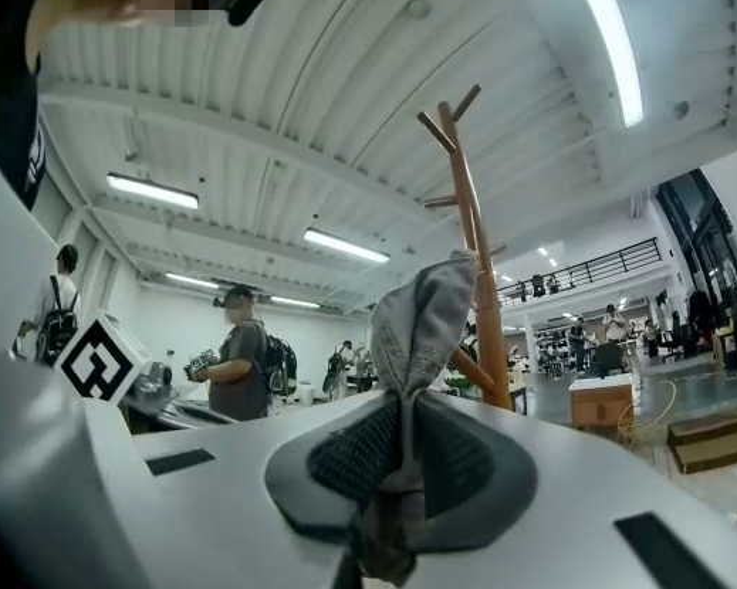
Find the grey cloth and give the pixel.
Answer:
[423, 322]

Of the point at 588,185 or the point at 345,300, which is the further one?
the point at 345,300

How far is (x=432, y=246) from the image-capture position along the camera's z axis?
11.598ft

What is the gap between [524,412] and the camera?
7.159 ft

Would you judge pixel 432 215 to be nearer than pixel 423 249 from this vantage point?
Yes

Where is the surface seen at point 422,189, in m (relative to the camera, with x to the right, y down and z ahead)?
(0.618, -1.260, 2.330)

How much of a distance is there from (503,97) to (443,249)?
2617 millimetres

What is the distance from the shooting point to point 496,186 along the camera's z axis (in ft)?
6.894

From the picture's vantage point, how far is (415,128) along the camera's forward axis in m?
1.590

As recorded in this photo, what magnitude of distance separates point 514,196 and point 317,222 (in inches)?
109.55

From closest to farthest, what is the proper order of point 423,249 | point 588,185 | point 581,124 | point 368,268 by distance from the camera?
1. point 581,124
2. point 588,185
3. point 423,249
4. point 368,268

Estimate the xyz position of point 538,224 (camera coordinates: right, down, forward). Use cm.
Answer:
(237.9, -98.2, 235.3)

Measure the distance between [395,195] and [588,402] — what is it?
309.3 centimetres

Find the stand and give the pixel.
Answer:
(473, 247)

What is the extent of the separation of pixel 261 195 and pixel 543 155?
132.44 inches

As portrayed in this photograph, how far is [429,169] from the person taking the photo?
2.032m

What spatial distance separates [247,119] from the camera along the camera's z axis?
1.546 m

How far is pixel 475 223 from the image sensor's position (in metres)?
0.280

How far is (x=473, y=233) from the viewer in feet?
0.911
